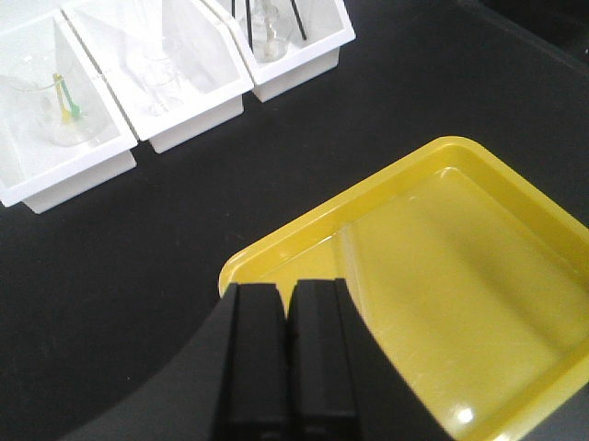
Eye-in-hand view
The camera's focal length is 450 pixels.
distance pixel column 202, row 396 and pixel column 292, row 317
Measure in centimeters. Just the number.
3.3

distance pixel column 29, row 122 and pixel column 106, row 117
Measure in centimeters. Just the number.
16.1

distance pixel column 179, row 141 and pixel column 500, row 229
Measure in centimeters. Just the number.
39.2

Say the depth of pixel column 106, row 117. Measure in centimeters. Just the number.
52.7

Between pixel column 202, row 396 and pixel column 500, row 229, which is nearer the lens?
pixel column 202, row 396

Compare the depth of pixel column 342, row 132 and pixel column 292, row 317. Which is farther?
pixel column 342, row 132

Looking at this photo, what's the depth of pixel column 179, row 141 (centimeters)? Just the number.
59.0

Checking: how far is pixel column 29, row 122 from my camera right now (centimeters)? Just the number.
61.3

